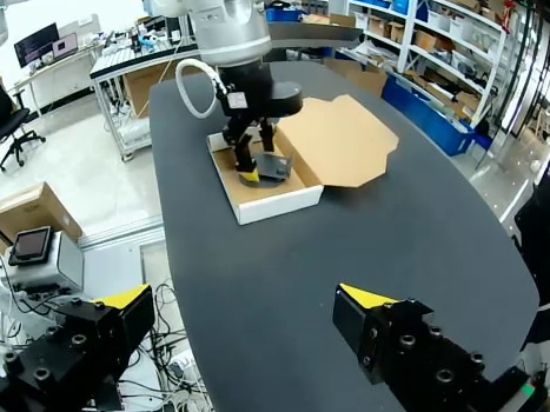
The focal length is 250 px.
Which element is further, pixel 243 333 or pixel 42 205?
pixel 42 205

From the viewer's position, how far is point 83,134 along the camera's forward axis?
183.8 cm

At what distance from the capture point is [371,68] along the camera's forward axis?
2.132 m

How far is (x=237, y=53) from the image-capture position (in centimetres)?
26.1

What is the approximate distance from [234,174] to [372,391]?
1.362 ft

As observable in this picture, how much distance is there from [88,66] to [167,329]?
3430 mm

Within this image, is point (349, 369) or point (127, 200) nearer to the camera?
point (349, 369)

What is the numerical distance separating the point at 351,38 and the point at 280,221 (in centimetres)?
254.0

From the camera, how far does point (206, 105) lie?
2.045 feet

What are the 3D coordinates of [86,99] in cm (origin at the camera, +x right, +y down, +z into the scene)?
(-248.1, -145.6, 238.9)

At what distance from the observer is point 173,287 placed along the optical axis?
0.303 m

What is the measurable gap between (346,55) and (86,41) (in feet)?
10.777

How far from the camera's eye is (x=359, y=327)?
3.41 inches

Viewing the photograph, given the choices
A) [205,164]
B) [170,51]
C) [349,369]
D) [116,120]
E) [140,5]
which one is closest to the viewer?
[349,369]

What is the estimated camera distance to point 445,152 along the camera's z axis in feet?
6.354

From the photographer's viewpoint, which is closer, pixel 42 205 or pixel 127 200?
pixel 42 205

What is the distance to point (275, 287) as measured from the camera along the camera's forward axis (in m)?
0.318

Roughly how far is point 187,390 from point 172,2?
112.9 cm

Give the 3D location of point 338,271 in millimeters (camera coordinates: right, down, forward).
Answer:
(92, 93, 340)

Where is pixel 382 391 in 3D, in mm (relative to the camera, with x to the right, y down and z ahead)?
(145, 233, 229)

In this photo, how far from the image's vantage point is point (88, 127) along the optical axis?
6.298 ft

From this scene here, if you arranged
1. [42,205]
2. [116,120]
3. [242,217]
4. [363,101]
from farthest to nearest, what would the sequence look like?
[116,120] → [42,205] → [363,101] → [242,217]

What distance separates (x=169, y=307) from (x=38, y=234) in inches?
28.12
